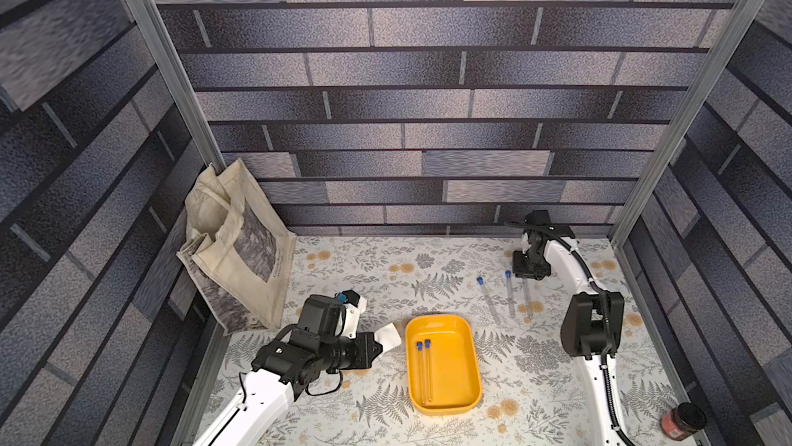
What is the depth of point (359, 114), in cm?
96.4
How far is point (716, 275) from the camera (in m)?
0.855
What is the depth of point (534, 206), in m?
1.194
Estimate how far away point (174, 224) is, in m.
0.891
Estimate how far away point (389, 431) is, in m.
0.856
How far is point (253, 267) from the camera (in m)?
0.981
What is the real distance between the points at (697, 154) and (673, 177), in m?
0.097
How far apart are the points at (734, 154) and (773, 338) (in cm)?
38.1
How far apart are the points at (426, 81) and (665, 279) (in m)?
0.817
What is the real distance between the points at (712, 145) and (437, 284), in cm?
73.5
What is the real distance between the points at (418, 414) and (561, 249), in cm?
48.5
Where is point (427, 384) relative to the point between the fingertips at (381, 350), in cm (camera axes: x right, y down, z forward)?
10.1, 10.6, 12.0
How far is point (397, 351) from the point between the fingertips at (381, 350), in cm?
19.0
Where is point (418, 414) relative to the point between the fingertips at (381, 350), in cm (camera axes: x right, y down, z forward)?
7.7, 16.3, 8.1
